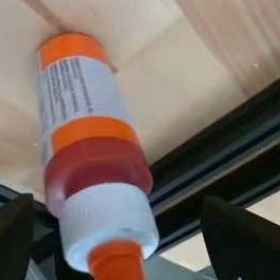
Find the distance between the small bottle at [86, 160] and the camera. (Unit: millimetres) 103 millimeters
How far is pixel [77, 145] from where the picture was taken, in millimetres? 107 millimeters
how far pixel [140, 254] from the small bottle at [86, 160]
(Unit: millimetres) 31 millimeters
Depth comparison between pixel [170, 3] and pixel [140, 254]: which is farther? Pixel [170, 3]
